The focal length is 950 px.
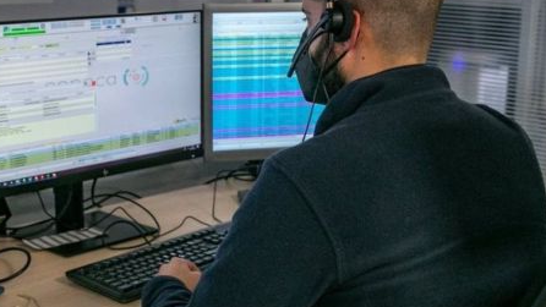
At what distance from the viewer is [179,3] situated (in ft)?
8.64

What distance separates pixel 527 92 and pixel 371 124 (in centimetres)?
117

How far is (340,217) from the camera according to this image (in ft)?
4.02

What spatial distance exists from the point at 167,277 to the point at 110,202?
0.82 metres

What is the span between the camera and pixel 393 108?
1322mm

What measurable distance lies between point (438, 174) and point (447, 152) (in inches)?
1.5

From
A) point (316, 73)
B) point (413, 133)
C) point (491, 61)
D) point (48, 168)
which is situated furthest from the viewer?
point (491, 61)

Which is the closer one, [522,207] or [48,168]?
[522,207]

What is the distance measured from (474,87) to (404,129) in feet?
4.11

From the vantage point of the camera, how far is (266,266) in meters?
1.24

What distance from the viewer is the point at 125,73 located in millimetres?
2088

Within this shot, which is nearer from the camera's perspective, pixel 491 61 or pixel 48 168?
pixel 48 168

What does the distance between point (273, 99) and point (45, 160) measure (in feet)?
2.07

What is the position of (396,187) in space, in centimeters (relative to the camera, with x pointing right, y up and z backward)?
(16, -4, -125)

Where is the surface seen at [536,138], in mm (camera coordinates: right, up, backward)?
(644, 36, -2345)

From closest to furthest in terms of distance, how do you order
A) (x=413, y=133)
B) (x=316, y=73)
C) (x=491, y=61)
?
(x=413, y=133)
(x=316, y=73)
(x=491, y=61)

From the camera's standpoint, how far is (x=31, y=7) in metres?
2.32

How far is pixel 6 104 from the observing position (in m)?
1.91

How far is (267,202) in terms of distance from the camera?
1.25 meters

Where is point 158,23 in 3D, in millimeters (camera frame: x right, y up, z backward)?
(-256, 290, -2134)

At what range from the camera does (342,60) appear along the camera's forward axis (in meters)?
1.48

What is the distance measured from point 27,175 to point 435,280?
1021mm

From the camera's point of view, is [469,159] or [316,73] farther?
[316,73]
